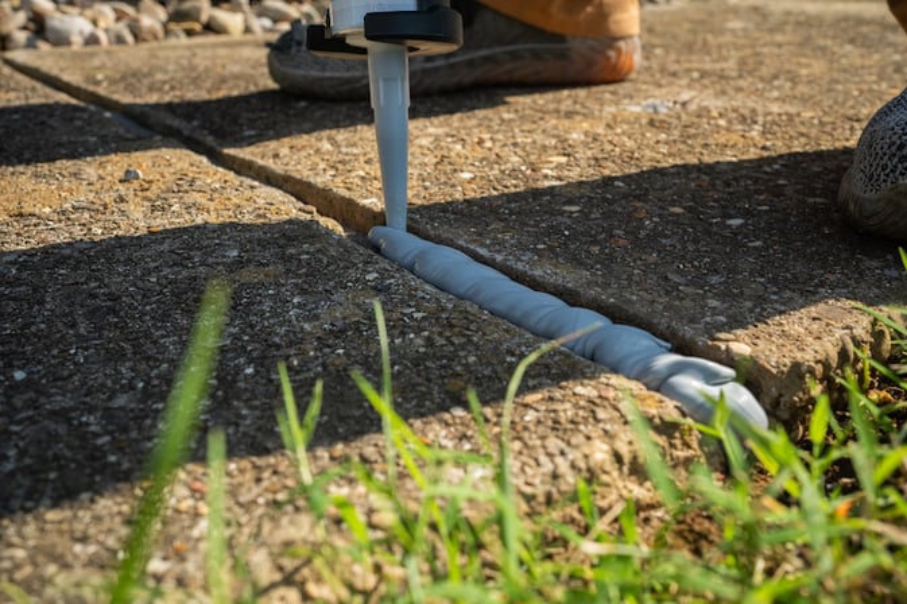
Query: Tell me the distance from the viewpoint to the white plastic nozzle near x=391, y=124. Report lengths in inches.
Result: 28.5 inches
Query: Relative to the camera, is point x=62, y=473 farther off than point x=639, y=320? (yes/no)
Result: no
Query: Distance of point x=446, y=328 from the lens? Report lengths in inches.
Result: 25.9 inches
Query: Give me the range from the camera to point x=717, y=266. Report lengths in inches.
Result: 28.4 inches
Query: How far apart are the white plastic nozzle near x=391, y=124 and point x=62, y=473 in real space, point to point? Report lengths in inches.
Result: 10.3 inches
